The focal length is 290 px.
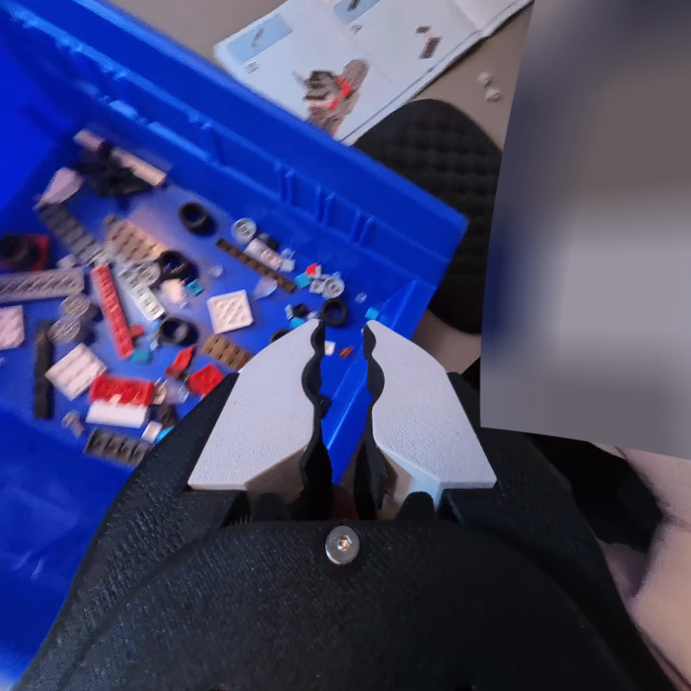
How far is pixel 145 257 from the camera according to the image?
201 mm

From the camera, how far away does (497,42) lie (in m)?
0.259

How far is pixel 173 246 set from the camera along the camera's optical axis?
0.207 metres

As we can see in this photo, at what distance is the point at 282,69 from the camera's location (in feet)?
0.766

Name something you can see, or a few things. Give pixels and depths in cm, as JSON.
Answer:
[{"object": "blue bin", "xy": [261, 142], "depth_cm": 13.9}, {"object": "white square plate", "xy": [229, 311], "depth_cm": 20.3}, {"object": "black tyre", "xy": [334, 312], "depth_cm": 21.4}, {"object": "long red plate", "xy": [112, 310], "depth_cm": 19.2}]

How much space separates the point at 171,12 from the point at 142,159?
0.135 metres

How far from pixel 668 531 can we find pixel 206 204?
1.416 feet

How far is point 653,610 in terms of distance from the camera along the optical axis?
0.197 meters

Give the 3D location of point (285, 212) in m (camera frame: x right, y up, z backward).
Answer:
(-0.037, 0.081, -0.178)

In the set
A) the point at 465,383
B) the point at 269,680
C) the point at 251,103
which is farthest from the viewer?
the point at 251,103

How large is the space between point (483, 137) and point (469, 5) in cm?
14.4

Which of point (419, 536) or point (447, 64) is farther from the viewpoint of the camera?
point (447, 64)

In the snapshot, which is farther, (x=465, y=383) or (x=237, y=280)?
(x=237, y=280)

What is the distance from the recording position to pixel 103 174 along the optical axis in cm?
19.6

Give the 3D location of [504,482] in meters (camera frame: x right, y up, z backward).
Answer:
(0.034, -0.030, -0.063)

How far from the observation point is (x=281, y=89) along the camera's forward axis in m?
0.232

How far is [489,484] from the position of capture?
63mm

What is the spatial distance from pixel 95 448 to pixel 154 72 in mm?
210
